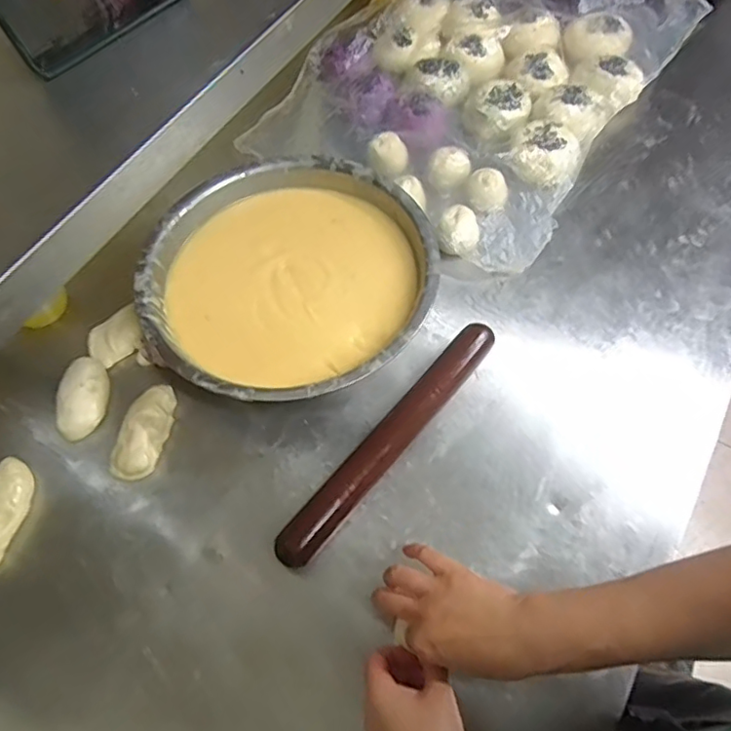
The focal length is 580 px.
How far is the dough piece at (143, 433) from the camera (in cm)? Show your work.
Endpoints: (163, 384), (127, 481)
Real size ≈ 11.0 cm
Size in pixels = √((163 - 127)² + (481 - 384)²) = 103 px
Distance from the camera = focal length × real size / size in pixels = 580 × 11.0 / 103 = 61.9 cm
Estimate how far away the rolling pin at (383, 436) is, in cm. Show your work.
Endpoints: (491, 328), (280, 562)
Real size ≈ 32.5 cm
Size in pixels = √((491 - 280)² + (562 - 328)²) = 315 px
Distance from the camera = focal length × real size / size in pixels = 580 × 32.5 / 315 = 59.8 cm
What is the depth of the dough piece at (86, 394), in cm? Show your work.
Endpoints: (90, 357), (73, 442)
Real size ≈ 9.6 cm
Size in pixels = √((90 - 73)² + (442 - 357)²) = 87 px
Distance from the camera = focal length × real size / size in pixels = 580 × 9.6 / 87 = 64.0 cm
